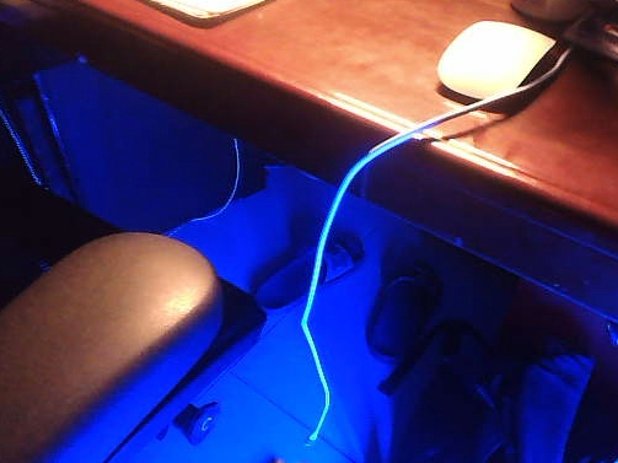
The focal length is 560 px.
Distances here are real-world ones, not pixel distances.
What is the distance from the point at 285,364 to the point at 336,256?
28.4 cm

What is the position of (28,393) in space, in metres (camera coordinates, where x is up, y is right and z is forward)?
(-0.074, -0.127, 0.261)

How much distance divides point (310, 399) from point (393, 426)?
0.545 ft

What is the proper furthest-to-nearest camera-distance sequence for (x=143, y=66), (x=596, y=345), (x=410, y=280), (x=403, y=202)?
(x=410, y=280) → (x=596, y=345) → (x=143, y=66) → (x=403, y=202)

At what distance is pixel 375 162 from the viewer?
35.3 centimetres

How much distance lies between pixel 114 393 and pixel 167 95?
0.842 ft

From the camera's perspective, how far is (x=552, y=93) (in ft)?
1.219

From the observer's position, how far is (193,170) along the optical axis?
1.290m

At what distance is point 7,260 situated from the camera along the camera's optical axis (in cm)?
60.3

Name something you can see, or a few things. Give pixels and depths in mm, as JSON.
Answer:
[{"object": "chair armrest", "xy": [66, 345], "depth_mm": 280}]

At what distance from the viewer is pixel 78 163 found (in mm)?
1105

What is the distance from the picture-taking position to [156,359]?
28.9 cm

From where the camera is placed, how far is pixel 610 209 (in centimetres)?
28.5

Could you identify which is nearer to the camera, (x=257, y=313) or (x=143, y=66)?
(x=143, y=66)

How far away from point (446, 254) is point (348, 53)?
99.2 cm

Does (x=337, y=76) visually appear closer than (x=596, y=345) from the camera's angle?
Yes

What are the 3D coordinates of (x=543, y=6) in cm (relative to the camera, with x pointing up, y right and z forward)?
(18.3, 19.1, 45.0)

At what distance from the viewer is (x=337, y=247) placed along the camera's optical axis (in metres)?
1.298
